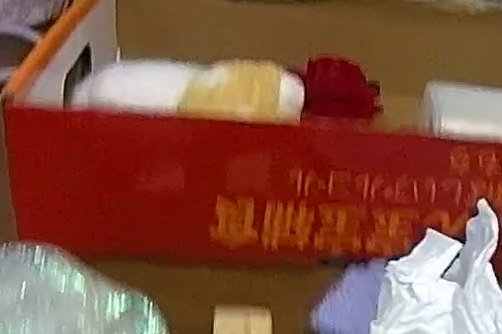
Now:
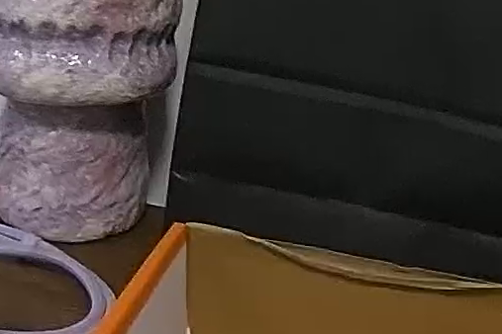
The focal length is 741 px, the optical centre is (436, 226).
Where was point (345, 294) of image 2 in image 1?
[226, 8]
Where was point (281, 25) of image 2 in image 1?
out of view
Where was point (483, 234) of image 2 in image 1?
out of view
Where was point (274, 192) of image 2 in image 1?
out of view
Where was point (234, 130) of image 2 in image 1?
out of view
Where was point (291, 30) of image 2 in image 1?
out of view
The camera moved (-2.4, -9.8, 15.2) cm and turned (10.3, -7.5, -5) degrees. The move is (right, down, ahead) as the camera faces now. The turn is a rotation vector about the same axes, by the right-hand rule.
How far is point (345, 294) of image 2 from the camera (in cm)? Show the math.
In image 1: (226, 8)
Lens distortion: too large to triangulate
Depth by eye ≈ 33.9 cm
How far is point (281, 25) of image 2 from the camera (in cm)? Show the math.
In image 1: out of view, so can't triangulate
Depth by eye ≈ 38.2 cm
